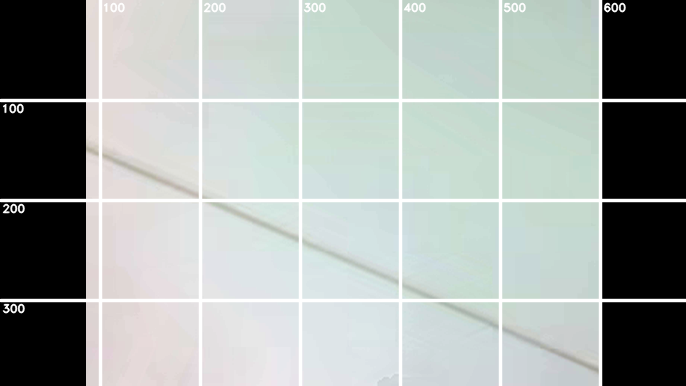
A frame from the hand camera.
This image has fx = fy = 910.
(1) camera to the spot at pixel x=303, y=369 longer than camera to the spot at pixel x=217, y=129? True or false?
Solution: false
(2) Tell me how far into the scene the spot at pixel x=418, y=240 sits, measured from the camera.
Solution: 0.347 m
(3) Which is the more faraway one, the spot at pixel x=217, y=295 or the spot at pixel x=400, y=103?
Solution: the spot at pixel x=400, y=103
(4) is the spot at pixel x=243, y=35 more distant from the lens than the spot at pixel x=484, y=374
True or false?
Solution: true
